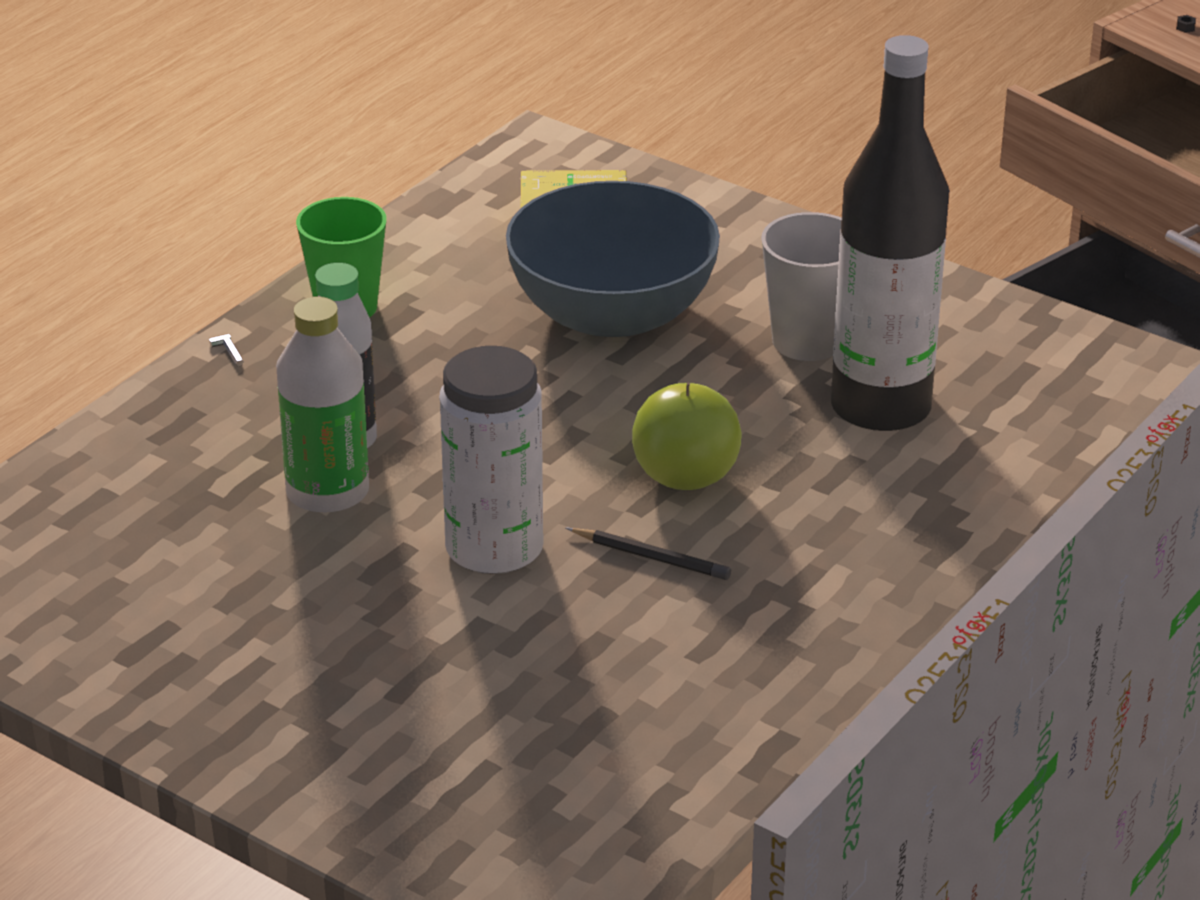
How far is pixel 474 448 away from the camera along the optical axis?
1.958m

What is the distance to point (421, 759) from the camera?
1872 millimetres

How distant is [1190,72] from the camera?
2.956m

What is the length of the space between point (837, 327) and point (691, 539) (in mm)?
208

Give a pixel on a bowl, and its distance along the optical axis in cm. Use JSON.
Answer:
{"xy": [612, 255], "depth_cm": 233.3}

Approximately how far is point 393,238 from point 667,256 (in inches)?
9.13

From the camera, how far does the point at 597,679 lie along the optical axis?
1936mm

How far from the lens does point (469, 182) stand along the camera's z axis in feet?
8.055

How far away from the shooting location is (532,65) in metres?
4.128

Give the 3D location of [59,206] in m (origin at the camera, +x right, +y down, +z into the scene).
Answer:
(-0.707, -0.318, 3.815)

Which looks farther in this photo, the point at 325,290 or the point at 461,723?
the point at 325,290

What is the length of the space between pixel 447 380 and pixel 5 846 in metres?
1.102

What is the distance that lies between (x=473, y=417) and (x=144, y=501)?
290mm

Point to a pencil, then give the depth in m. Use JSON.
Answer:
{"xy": [655, 553], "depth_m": 2.034}

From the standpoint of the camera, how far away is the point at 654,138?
12.998 feet

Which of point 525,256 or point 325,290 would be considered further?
point 525,256

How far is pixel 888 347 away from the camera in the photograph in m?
2.122

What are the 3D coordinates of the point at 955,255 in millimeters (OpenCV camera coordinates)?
(454, -248, 3722)

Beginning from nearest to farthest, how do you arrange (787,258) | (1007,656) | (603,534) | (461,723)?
(1007,656) < (461,723) < (603,534) < (787,258)
